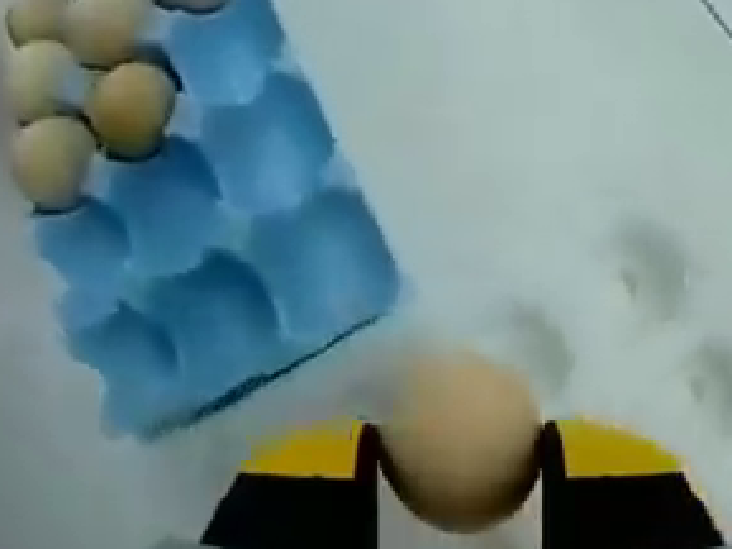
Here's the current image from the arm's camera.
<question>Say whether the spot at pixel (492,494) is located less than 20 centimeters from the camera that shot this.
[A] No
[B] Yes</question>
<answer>[B]</answer>
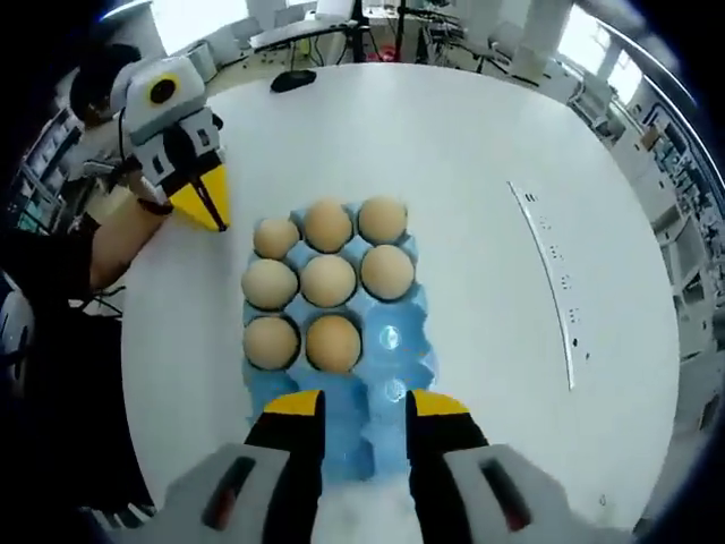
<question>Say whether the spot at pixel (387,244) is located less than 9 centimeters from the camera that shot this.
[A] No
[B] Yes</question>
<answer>[A]</answer>
